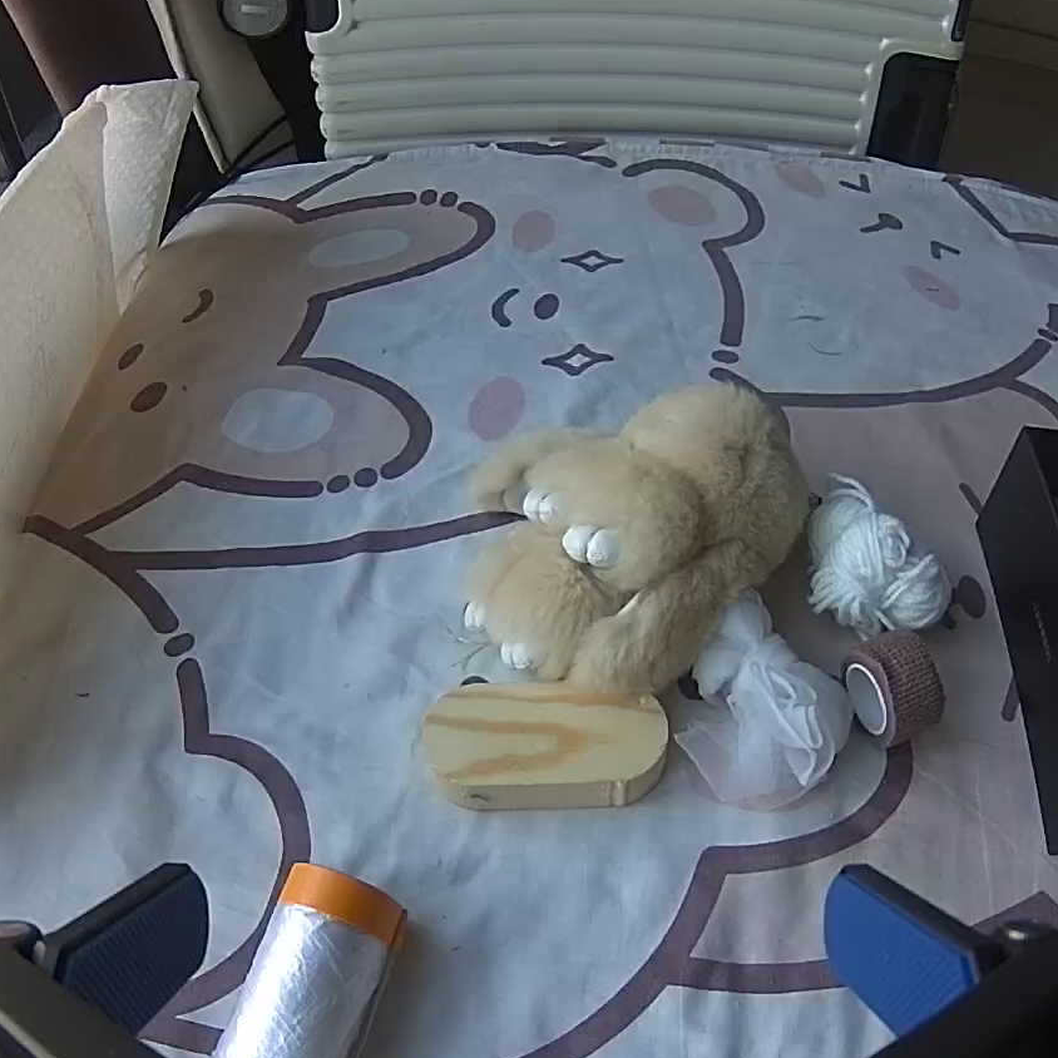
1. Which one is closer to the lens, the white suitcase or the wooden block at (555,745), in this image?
The wooden block.
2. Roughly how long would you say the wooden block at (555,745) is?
Approx. 4 inches.
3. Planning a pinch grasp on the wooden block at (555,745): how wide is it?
Approx. 2 inches.
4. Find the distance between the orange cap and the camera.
Approx. 12 inches.
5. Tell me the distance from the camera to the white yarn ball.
Approx. 14 inches.
